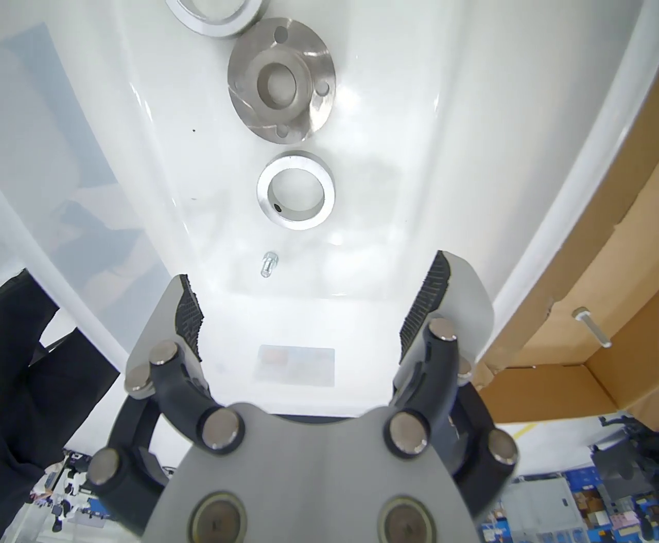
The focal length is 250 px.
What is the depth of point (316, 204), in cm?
17.5
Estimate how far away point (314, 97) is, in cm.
12.1
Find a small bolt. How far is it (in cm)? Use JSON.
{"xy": [267, 264], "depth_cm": 20.4}
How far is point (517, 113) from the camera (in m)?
0.133
